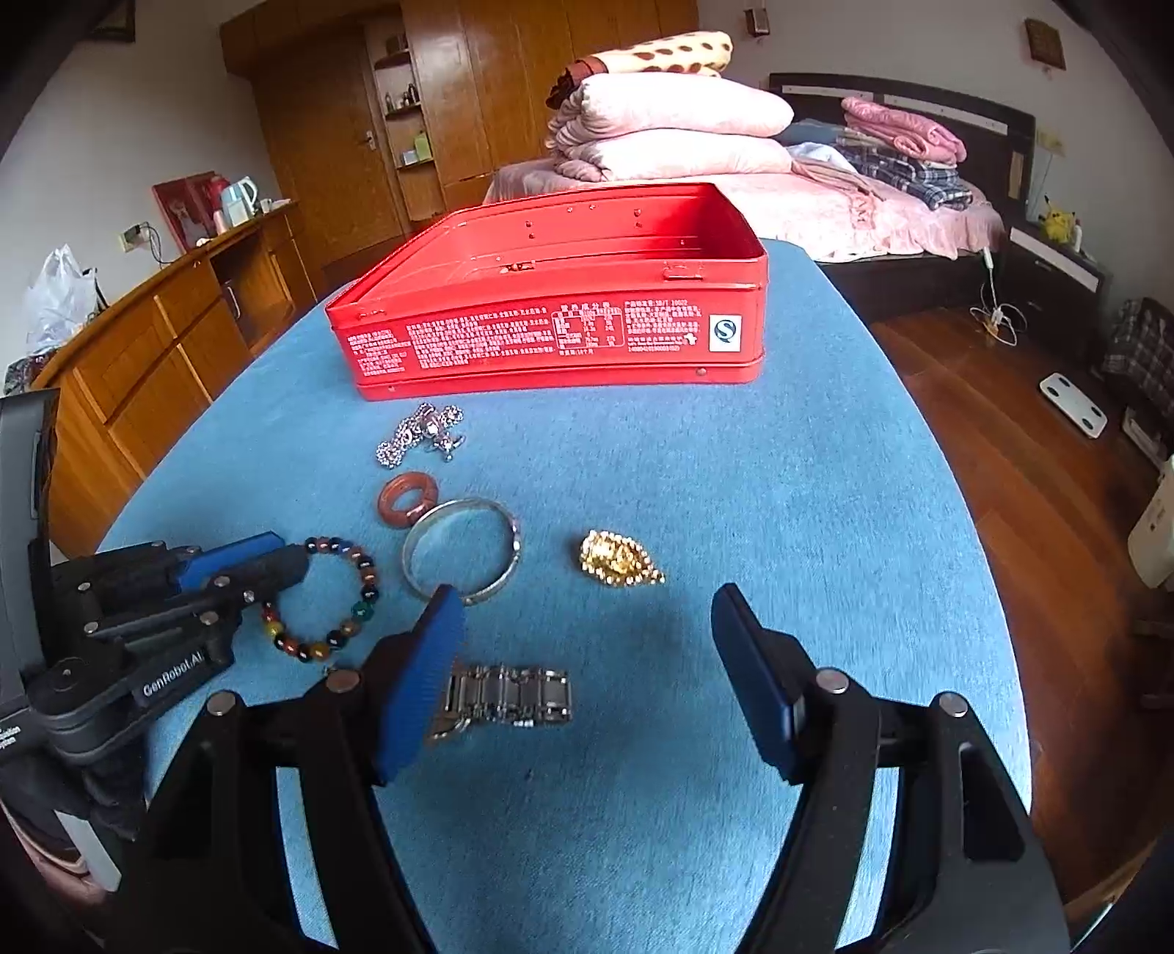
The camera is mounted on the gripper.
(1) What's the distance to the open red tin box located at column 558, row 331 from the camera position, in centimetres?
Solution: Maybe 21.6 centimetres.
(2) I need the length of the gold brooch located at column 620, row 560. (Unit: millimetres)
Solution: About 30 millimetres.
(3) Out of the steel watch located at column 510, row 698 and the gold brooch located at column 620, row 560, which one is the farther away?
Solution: I think the gold brooch.
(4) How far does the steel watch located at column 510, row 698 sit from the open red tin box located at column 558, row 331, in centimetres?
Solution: My estimate is 16.8 centimetres.
